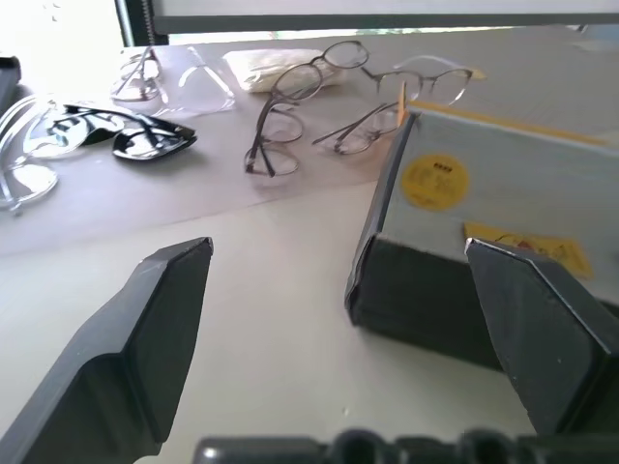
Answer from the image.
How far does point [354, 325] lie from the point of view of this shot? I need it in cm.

19.7 cm

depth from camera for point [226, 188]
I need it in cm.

27.2 cm

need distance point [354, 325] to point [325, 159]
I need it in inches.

6.1 in

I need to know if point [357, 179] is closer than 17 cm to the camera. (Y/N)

N

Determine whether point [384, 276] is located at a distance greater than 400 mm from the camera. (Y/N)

N

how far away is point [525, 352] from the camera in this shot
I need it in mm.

76 mm

